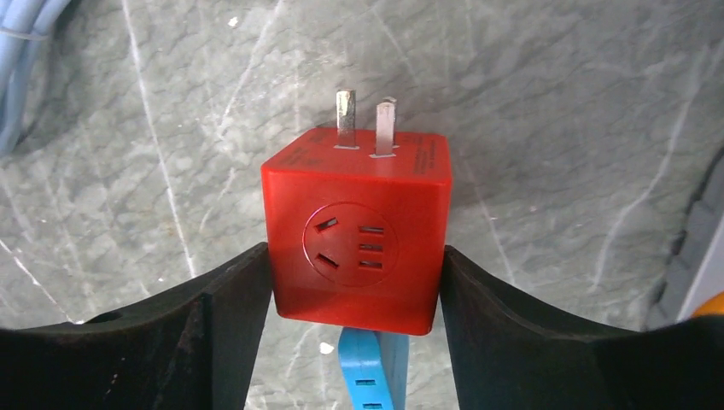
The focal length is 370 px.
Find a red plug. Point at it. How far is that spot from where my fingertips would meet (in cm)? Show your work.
Where the fingertips would meet: at (354, 250), depth ≈ 14.9 cm
Red plug: at (357, 191), depth ≈ 11.5 cm
Forward = object depth - fingertip depth = 11.5 - 14.9 = -3.4 cm
Right of the fingertips ≈ 0.2 cm
Down from the fingertips ≈ -2.2 cm
Straight-line distance = √(forward² + right² + down²) = √((-3.4)² + 0.2² + (-2.2)²) = 4.1 cm
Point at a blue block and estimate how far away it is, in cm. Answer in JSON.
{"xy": [370, 375], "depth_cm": 14.4}
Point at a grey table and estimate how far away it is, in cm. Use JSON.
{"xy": [554, 102], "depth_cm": 14.7}
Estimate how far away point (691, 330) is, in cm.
3.3
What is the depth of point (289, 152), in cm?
13.4
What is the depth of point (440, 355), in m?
0.21
